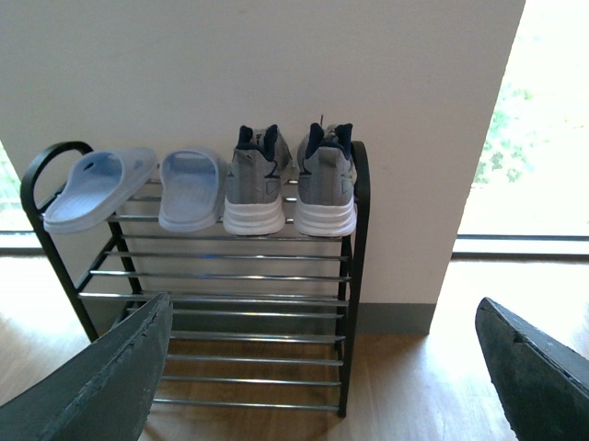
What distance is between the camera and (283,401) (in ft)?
2.639

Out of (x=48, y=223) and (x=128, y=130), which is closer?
(x=48, y=223)

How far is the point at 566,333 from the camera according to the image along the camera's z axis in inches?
38.86

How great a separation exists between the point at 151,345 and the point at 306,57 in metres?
0.505

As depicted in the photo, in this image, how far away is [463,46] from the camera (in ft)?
1.649

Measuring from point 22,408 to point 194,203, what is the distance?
424mm

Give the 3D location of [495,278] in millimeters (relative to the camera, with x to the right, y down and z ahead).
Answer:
(638, 172, 1157)

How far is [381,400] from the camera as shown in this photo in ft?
2.657

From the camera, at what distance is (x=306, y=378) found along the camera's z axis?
33.26 inches

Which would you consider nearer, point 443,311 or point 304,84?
point 304,84

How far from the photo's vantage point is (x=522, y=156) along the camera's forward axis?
1103 millimetres

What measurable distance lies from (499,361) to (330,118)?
51.0cm

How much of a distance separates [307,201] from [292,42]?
9.20 inches

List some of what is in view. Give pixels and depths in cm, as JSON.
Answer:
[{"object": "shoe rack", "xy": [350, 302], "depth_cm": 55.2}, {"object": "white wall", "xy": [275, 65], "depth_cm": 52.0}]

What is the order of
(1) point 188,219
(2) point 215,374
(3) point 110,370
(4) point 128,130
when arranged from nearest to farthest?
(3) point 110,370 < (1) point 188,219 < (4) point 128,130 < (2) point 215,374

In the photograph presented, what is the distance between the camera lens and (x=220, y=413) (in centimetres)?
79.1

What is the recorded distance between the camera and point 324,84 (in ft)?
1.746

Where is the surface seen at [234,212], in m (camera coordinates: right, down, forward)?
(-0.076, -0.015, 0.462)
